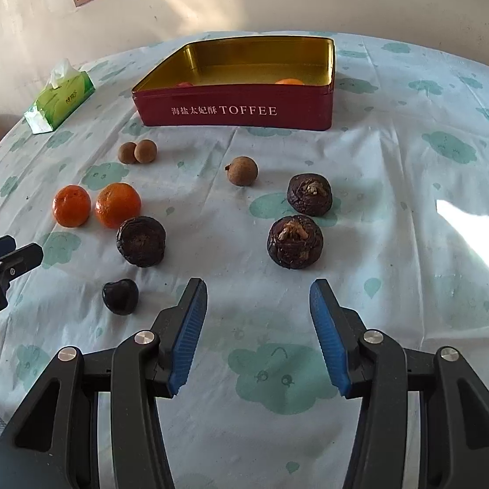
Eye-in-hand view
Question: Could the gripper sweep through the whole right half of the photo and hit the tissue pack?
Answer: No.

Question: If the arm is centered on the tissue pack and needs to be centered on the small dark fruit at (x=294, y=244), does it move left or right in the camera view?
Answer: Right.

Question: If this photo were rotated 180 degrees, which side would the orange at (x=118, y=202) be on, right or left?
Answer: Right.

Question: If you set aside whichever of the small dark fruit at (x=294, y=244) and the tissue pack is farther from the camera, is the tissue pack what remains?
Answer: No.

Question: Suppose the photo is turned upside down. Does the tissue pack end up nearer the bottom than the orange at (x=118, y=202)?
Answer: Yes.

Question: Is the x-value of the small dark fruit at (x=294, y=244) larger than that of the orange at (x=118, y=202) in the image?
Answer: Yes.

